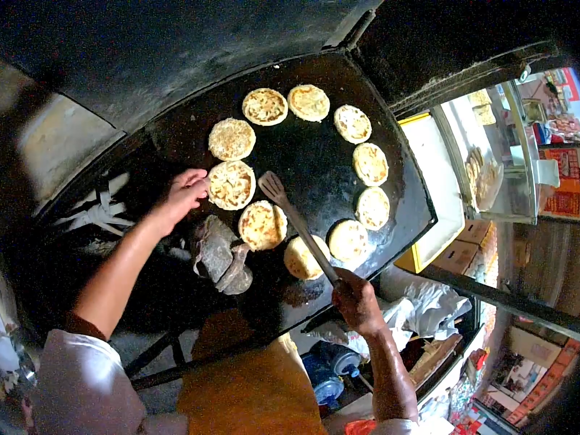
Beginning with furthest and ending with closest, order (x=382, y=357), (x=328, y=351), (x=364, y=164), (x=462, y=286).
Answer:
1. (x=328, y=351)
2. (x=462, y=286)
3. (x=364, y=164)
4. (x=382, y=357)

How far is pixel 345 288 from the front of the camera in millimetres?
370

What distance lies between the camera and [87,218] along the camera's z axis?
1.780ft

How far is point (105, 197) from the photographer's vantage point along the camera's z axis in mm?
522

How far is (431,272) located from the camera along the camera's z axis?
3.810 feet

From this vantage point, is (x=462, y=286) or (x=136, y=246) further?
(x=462, y=286)

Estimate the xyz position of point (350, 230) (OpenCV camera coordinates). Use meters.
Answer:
(0.140, 0.029, 0.507)

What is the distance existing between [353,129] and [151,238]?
0.50m

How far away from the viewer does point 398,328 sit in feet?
3.39

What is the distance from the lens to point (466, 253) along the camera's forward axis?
1.17 meters

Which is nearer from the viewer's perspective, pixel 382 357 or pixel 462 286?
pixel 382 357

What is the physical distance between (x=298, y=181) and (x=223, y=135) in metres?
0.19

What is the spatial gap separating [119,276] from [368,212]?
0.52 m

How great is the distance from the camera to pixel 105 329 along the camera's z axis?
210mm

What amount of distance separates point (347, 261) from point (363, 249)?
0.163 feet

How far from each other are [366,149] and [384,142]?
0.261ft

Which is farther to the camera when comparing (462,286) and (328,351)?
(328,351)

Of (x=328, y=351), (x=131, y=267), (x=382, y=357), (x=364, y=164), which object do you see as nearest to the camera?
(x=131, y=267)

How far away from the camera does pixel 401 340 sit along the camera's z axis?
108.9 centimetres

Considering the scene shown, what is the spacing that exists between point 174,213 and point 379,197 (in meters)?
0.46

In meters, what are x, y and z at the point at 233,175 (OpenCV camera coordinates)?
(-0.117, -0.090, 0.453)

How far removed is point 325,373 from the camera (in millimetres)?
1161

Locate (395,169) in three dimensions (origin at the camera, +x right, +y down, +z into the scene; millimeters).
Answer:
(290, -128, 549)
